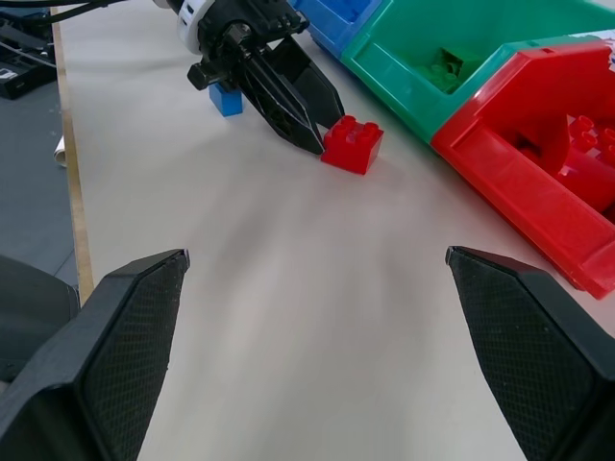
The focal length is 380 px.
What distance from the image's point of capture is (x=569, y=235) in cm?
18.6

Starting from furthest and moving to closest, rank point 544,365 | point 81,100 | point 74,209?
point 81,100 → point 74,209 → point 544,365

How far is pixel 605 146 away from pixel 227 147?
232 millimetres

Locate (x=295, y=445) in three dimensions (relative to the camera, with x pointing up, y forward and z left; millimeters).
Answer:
(-83, 145, 3)

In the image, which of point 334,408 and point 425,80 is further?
point 425,80

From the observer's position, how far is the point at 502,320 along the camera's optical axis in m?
0.078

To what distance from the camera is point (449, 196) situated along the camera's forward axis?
24.0cm

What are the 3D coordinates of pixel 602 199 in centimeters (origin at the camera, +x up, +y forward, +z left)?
(1.7, 20.6, -16.5)

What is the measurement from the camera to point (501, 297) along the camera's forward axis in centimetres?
7.8

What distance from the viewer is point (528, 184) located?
201mm

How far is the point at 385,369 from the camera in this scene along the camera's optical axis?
16.6cm

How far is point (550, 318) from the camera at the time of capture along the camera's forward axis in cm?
6.4

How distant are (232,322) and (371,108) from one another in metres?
0.211

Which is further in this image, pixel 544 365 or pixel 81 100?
pixel 81 100

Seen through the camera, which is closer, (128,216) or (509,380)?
(509,380)

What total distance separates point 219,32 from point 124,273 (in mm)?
190

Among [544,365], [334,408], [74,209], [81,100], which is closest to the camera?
[544,365]

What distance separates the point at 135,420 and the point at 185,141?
0.774 feet

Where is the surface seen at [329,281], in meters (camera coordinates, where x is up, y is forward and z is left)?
(-0.027, 0.197, -0.014)

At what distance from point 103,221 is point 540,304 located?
0.721ft

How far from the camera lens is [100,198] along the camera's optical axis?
231 mm

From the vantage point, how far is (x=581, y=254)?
0.182 meters

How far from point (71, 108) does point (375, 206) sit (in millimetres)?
243
